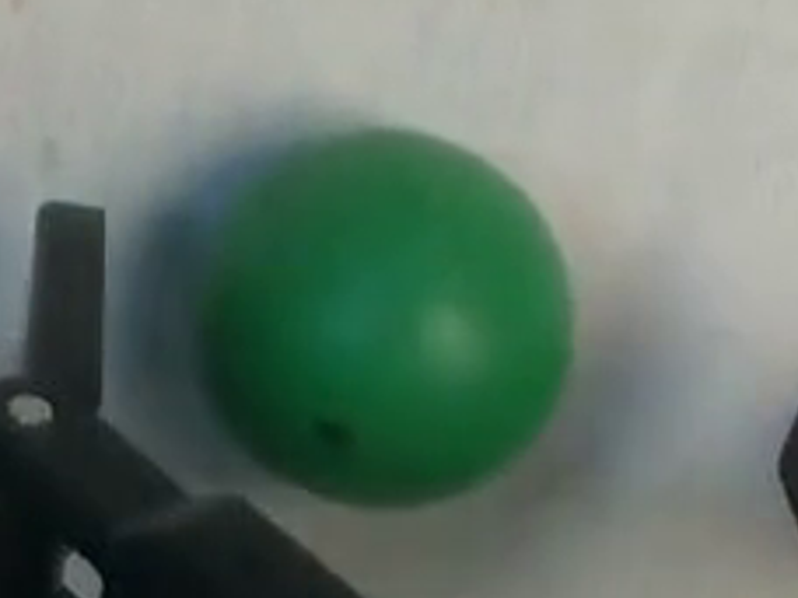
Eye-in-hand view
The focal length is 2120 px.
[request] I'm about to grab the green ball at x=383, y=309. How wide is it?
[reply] ~4.2 cm.
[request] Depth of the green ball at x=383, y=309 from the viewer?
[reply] ~22.8 cm.
